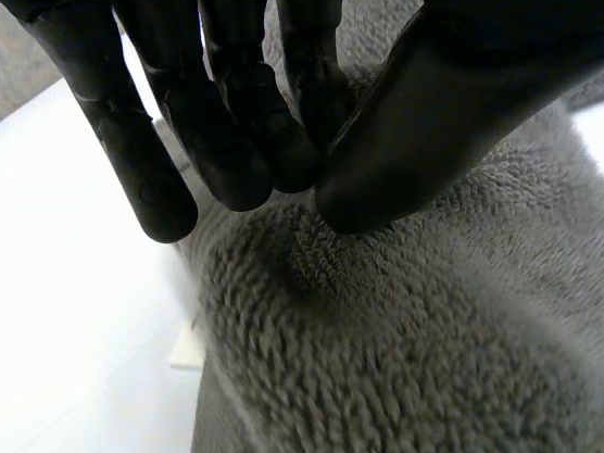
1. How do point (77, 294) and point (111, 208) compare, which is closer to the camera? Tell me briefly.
Point (77, 294), by the look of it.
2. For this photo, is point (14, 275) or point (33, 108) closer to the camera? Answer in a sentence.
I'd say point (14, 275).
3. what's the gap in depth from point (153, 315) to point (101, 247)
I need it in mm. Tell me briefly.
Just about 55 mm.
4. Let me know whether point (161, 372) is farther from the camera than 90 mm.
Yes
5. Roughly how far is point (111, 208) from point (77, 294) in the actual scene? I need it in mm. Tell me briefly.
Around 70 mm.
